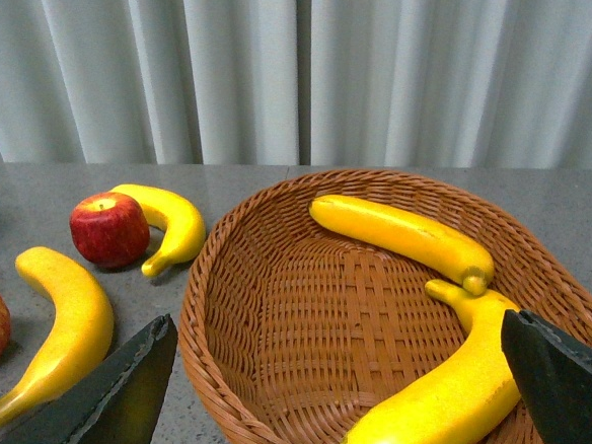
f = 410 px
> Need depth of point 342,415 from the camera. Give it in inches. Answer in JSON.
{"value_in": 9.4}
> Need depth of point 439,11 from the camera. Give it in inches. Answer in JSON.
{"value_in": 21.6}
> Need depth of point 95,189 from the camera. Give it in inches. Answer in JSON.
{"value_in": 22.0}
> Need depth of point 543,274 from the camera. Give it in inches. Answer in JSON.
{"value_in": 11.0}
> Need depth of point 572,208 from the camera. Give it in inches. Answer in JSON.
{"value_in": 19.5}
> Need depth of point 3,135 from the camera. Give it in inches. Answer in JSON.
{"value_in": 25.2}
